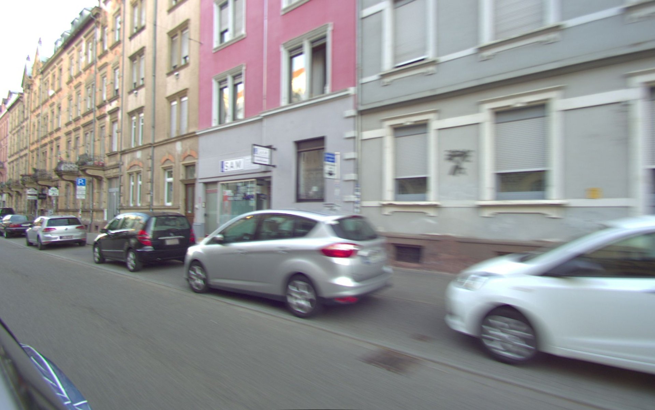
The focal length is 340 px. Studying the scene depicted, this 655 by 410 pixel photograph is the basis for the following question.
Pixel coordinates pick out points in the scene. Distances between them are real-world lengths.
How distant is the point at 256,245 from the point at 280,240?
515 mm

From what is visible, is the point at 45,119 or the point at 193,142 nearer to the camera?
the point at 193,142

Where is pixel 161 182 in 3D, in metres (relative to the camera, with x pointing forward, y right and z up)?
(18.17, -8.57, 1.11)

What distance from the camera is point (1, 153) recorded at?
50.5m

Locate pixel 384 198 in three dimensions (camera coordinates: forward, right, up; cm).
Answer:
(951, 172, 15)

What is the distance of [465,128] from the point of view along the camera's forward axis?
8.14m

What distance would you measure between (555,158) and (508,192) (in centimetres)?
116

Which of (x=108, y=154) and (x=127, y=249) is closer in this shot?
(x=127, y=249)

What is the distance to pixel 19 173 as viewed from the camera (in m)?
41.8

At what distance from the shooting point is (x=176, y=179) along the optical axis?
17061 mm

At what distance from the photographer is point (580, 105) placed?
22.1 ft

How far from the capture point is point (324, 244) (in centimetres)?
489

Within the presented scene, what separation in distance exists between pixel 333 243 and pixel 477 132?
16.9 feet

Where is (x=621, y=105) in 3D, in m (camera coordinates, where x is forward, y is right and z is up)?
(6.35, 5.58, 1.77)

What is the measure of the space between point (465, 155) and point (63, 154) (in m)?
34.3

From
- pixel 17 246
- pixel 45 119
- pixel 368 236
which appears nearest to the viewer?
pixel 368 236

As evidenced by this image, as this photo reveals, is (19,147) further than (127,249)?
Yes

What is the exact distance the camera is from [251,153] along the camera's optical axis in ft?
43.5

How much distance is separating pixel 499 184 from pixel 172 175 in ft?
49.3

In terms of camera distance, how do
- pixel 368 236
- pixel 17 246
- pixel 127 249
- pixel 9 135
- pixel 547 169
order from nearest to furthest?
pixel 368 236, pixel 547 169, pixel 127 249, pixel 17 246, pixel 9 135

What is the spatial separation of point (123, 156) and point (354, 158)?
17366 mm

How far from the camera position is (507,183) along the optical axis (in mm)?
8068

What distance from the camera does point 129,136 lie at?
68.2 ft
